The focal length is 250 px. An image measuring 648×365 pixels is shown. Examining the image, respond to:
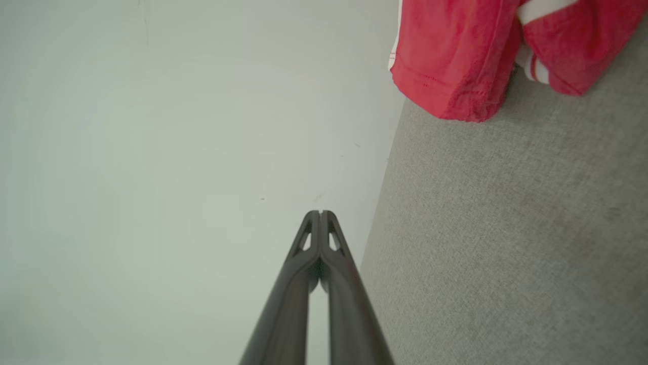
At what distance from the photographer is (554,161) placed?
0.135 meters

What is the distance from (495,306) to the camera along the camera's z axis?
16.1cm

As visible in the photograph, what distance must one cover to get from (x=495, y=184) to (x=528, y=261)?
0.054m

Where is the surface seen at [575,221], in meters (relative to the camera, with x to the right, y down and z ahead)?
(0.126, 0.019, 0.120)

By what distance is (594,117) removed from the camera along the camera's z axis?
4.57 inches

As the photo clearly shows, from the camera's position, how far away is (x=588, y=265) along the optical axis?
11.1cm

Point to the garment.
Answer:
(456, 56)

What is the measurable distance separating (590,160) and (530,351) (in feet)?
0.350

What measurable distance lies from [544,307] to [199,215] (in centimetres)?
45.8

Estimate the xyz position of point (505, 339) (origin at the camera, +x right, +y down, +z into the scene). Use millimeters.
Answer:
(112, 97, 149)

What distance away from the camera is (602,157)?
11.1 centimetres

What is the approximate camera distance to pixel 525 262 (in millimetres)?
144

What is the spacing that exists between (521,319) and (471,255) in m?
0.053

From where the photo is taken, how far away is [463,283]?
0.193m

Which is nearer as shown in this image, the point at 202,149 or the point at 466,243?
the point at 466,243

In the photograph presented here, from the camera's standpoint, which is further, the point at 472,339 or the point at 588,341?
the point at 472,339

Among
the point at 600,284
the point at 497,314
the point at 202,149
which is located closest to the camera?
the point at 600,284

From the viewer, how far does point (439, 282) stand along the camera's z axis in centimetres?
22.3
